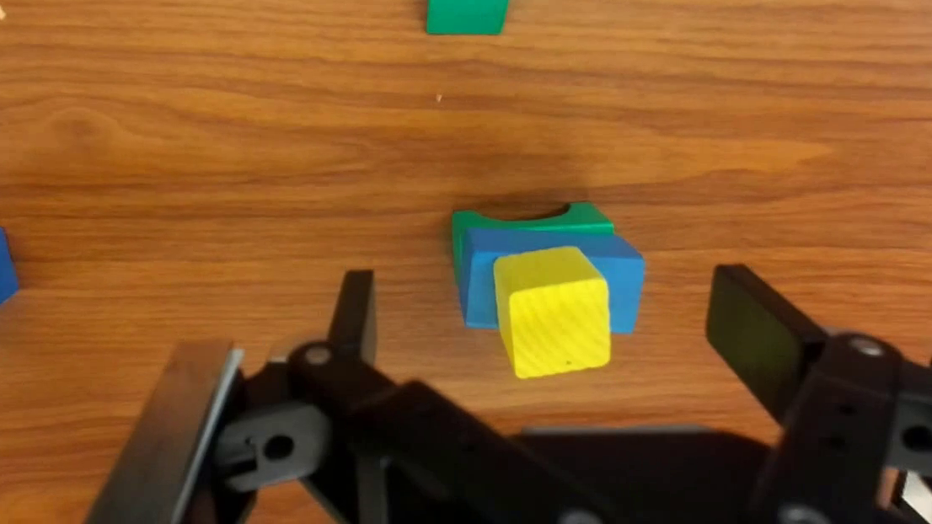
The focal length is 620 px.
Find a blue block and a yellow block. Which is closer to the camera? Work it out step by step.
Blue block: at (623, 276), depth ≈ 22.0 cm
Yellow block: at (558, 325), depth ≈ 19.3 cm
Comparison: 19.3 < 22.0
Answer: yellow block
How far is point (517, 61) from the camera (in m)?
0.254
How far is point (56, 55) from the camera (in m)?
0.243
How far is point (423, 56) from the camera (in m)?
0.251
